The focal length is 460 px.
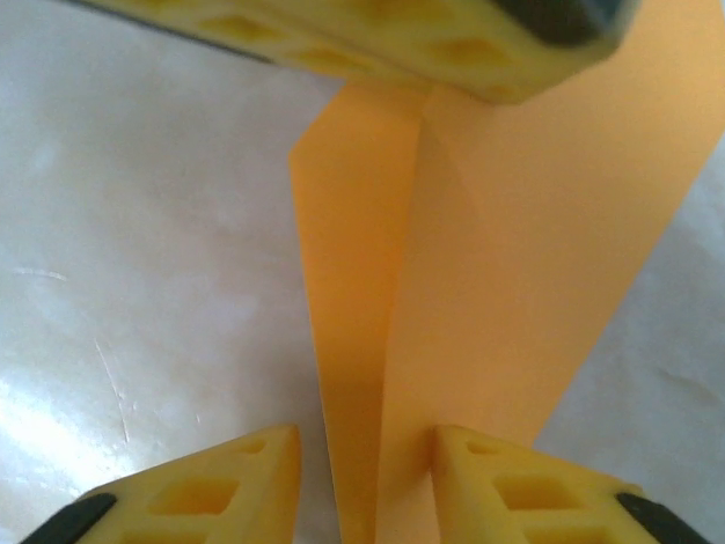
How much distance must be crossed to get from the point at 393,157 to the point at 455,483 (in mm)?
76

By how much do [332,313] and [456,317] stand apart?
3.1 centimetres

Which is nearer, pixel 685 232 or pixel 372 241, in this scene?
pixel 372 241

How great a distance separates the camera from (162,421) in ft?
0.347

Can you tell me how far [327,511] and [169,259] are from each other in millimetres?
72

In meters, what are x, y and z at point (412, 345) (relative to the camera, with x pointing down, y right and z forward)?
(0.018, 0.012, 0.110)

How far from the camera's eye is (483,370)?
0.115m

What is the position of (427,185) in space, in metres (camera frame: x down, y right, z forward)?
(-0.022, 0.017, 0.115)

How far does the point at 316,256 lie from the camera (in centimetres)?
11.3

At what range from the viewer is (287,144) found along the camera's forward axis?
0.115 m

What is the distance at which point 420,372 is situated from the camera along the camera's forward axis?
110 mm

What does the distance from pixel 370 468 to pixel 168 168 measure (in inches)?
3.37

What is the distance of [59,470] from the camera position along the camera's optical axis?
0.332ft

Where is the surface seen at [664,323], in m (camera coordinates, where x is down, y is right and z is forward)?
(0.015, 0.088, 0.131)

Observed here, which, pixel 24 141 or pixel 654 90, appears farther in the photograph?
pixel 654 90

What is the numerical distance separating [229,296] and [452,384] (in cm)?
5.8

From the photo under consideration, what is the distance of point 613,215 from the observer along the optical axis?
0.417 ft

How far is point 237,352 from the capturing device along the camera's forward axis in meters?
0.110

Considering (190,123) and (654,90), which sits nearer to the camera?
(190,123)

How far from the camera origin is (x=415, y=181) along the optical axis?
11.5 centimetres

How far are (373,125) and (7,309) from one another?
9.5cm
